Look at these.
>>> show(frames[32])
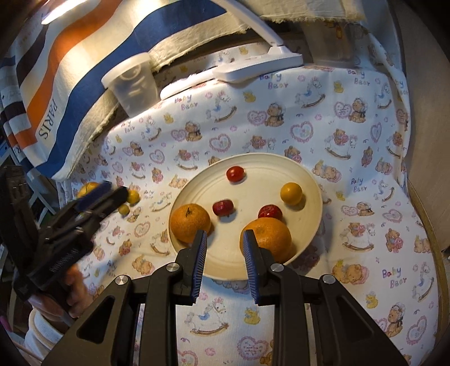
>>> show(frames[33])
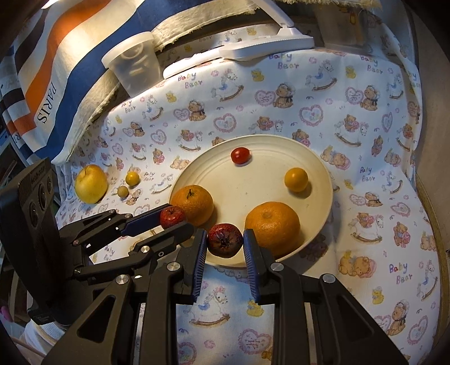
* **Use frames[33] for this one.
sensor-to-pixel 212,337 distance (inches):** 4.5
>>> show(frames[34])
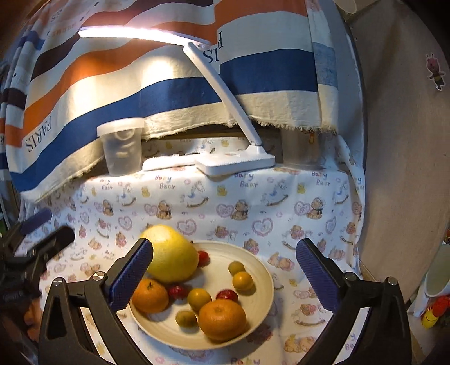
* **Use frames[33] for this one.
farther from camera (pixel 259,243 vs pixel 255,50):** pixel 255,50
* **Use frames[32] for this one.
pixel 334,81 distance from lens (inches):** 6.5
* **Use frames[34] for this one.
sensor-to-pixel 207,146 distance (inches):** 14.2
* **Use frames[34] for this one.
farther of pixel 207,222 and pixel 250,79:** pixel 207,222
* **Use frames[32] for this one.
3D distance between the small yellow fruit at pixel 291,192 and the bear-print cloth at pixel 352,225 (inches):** 3.6
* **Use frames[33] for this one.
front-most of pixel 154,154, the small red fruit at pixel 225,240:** small red fruit at pixel 225,240
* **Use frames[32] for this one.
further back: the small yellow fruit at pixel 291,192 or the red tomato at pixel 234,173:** red tomato
